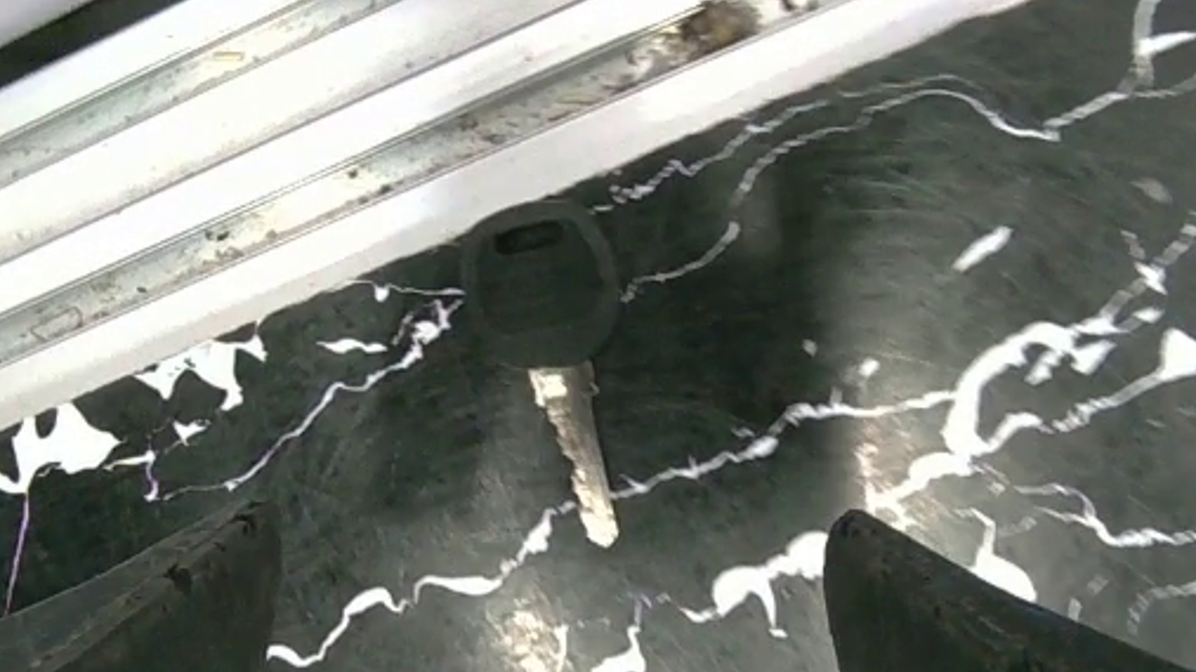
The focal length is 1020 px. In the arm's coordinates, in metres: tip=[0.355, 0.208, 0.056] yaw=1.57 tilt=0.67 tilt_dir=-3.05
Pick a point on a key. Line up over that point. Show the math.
Key: pixel (553, 343)
Where the gripper would land: (564, 463)
Offset right in the picture ≈ -0.002 m
Offset up in the picture ≈ 0.023 m
Picture right, in the arm's axes = (cos(yaw), sin(yaw)) = (cos(1.57), sin(1.57)) = (0.001, 1.000)
Picture up, in the arm's axes = (-sin(yaw), cos(yaw)) = (-1.000, 0.001)
Move = offset right × picture right + offset up × picture up = -0.002 × (0.001, 1.000) + 0.023 × (-1.000, 0.001) = (-0.023, -0.002) m
New position = tip + move = (0.355, 0.208) + (-0.023, -0.002) = (0.332, 0.206) m
Distance to move = √((-0.023)² + (-0.002)²) = 0.023 m
Lined up already (within 0.02 m)? 0.023 ≥ 0.02, so no
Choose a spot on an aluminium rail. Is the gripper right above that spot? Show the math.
Aluminium rail: pixel (288, 119)
Where the gripper would land: (564, 463)
Offset right in the picture ≈ -0.051 m
Offset up in the picture ≈ 0.062 m
Picture right, in the arm's axes = (cos(yaw), sin(yaw)) = (cos(1.57), sin(1.57)) = (0.001, 1.000)
Picture up, in the arm's axes = (-sin(yaw), cos(yaw)) = (-1.000, 0.001)
Move = offset right × picture right + offset up × picture up = -0.051 × (0.001, 1.000) + 0.062 × (-1.000, 0.001) = (-0.062, -0.051) m
New position = tip + move = (0.355, 0.208) + (-0.062, -0.051) = (0.293, 0.157) m
Distance to move = √((-0.062)² + (-0.051)²) = 0.080 m
Lined up (within 0.02 m)? 0.080 ≥ 0.02, so no
